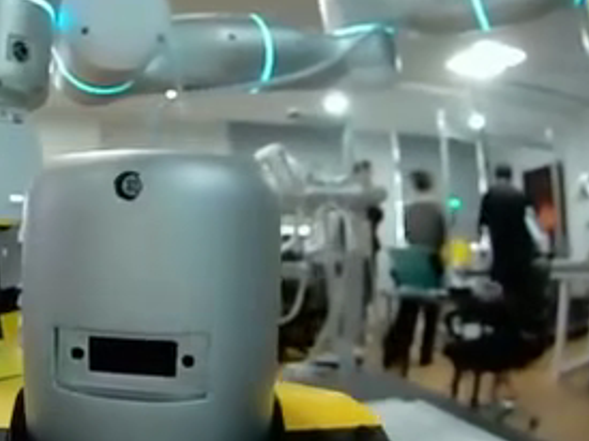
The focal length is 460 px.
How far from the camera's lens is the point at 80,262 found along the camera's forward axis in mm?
70

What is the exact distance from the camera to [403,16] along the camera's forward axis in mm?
518

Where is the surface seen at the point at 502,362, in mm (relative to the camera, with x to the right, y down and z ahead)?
(1065, 684, 2003)

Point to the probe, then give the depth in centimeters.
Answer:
(146,307), 7.1 centimeters

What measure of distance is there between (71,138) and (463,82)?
13.759ft

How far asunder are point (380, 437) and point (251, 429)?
26mm

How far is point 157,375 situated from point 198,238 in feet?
0.080

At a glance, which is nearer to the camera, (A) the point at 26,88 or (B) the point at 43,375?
(B) the point at 43,375

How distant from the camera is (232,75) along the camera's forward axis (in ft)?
1.579

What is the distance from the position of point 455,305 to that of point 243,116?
341.7 cm

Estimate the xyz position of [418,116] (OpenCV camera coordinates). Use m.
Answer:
(1.496, -1.152, 5.086)

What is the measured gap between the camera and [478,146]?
16.822 feet

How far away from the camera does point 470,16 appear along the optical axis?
0.503m

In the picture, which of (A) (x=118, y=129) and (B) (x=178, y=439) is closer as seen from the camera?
(B) (x=178, y=439)

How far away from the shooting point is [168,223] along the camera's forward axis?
0.073 meters

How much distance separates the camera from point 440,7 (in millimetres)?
506

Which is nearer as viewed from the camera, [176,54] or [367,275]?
[176,54]

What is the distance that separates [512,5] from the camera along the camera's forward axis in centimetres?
47.6
